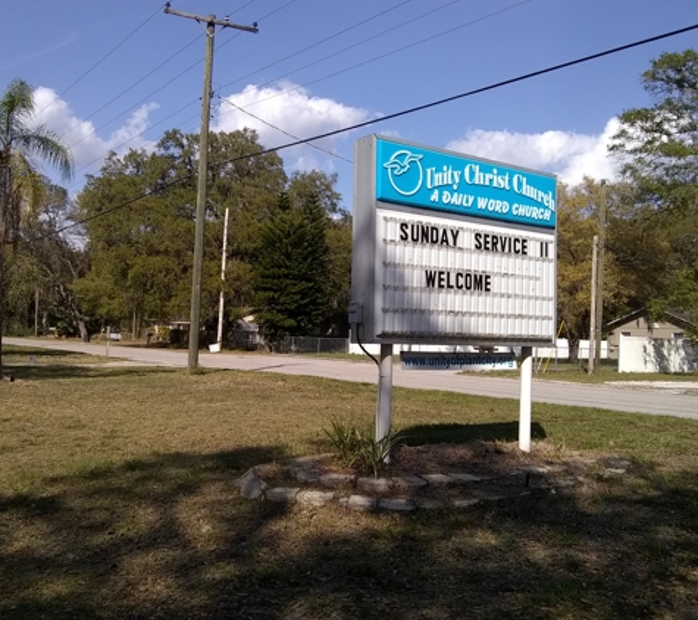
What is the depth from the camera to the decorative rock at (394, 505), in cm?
643.4
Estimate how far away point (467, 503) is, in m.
6.66
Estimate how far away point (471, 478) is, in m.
7.37
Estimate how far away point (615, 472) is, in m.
8.18
